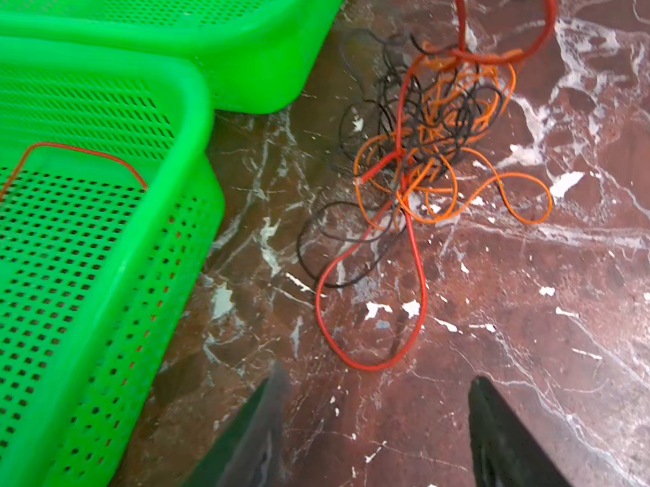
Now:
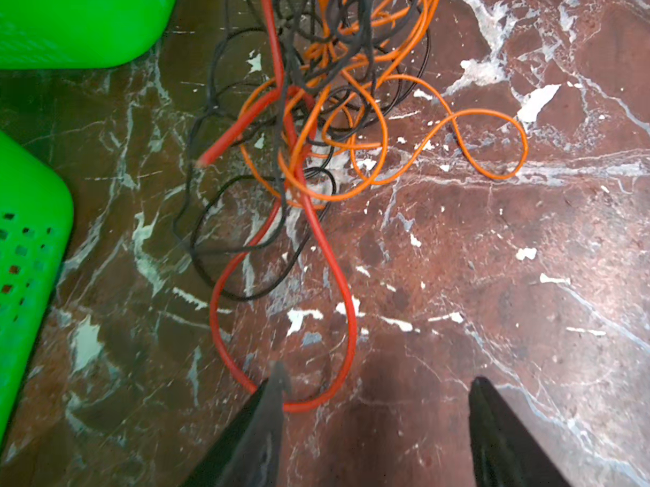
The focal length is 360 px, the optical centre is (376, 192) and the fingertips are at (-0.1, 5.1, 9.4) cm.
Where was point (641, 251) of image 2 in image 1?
[635, 303]
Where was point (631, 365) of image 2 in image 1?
[619, 384]
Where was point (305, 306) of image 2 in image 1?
[379, 301]
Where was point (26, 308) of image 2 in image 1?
[192, 271]
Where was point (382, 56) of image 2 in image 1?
[464, 140]
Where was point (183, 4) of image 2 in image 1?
[310, 76]
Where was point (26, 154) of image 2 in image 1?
[210, 168]
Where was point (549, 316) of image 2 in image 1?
[560, 338]
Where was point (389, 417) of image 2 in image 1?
[434, 390]
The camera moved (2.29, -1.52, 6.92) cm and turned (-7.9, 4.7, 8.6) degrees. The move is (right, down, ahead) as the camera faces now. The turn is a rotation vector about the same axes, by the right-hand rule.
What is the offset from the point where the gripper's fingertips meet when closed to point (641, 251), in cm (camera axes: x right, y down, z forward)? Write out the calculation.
Same point in image 1: (635, 303)
Lens distortion: small
With the camera's turn undone = (635, 303) rotated by (7.9, -4.7, -8.6) degrees = (596, 212)
Shift in x = 596 - 641 = -45 px
Pixels from centre = 596 - 376 = 220 px
Depth = (focal length * move right - pixels from centre * move ahead) / shift = (360 * 2.29 - 220 * 6.92) / (-45) = (824.4 - 1522.4) / (-45) = -698 / (-45) = 15.5 cm
Right of the camera = (x - centre x) * depth / focal length = (641 - 376) * 15.5 / 360 = 11.4 cm
Down from the camera = (y - centre y) * depth / focal length = (251 - 192) * 15.5 / 360 = 2.5 cm
From the fingertips = (right, down, depth) - fingertips = (11.4, 2.5, 15.5) - (-0.1, 5.1, 9.4) = (11.5, -2.6, 6.1) cm
If I closed now, would that point be between the fingertips? no
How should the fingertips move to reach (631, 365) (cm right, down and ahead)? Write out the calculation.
Same point in image 1: (619, 384)
Lens distortion: small
With the camera's turn undone = (619, 384) rotated by (7.9, -4.7, -8.6) degrees = (587, 285)
Shift in y = 285 - 365 = -80 px
Pixels from centre = 285 - 192 = 93 px
Depth = (focal length * move down - pixels from centre * move ahead) / shift = (360 * (-1.52) - 93 * 6.92) / (-80) = (-547.2 - 643.56) / (-80) = -1190.76 / (-80) = 14.9 cm
Right of the camera: about 10.6 cm
Down from the camera: about 6.7 cm
From the fingertips = (right, down, depth) - fingertips = (10.6, 6.7, 14.9) - (-0.1, 5.1, 9.4) = (10.7, 1.6, 5.5) cm
If I closed now, would that point be between the fingertips? no
